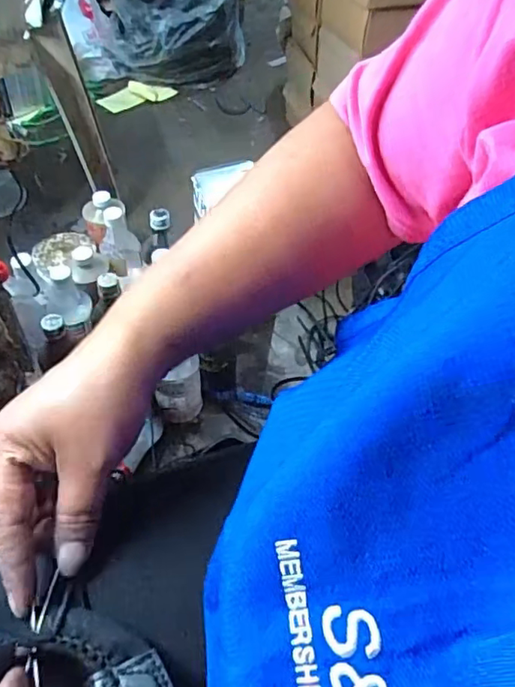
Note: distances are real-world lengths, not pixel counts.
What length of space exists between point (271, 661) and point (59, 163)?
1.254 m

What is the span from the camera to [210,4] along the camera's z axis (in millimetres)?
1397

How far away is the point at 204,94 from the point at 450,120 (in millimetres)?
1363

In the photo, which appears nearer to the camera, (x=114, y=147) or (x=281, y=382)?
(x=281, y=382)

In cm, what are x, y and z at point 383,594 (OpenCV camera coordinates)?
(3.7, 7.4, 17.9)

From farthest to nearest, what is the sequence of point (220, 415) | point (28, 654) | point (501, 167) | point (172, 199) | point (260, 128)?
point (260, 128)
point (172, 199)
point (220, 415)
point (28, 654)
point (501, 167)

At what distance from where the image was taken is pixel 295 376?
91.7 centimetres

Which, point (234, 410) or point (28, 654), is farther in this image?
point (234, 410)

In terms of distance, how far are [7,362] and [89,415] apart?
1.072 feet

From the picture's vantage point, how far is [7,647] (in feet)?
0.849

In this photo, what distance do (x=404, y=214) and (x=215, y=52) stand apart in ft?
4.480

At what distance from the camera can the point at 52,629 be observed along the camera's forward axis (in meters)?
0.269

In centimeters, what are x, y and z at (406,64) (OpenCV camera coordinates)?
(7.3, -13.7, 26.8)

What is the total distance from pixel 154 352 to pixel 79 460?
0.064m

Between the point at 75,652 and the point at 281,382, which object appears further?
the point at 281,382

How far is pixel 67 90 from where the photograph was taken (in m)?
0.906

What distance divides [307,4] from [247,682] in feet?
4.114

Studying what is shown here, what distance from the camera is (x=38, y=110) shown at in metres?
1.344

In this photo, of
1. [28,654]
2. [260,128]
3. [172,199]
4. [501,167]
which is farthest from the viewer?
[260,128]

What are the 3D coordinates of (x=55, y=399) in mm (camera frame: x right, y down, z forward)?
(-100, 27, 278)

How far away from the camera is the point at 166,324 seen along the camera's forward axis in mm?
293

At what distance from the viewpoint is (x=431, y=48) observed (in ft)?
0.837

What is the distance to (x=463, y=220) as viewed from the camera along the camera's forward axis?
0.202 m
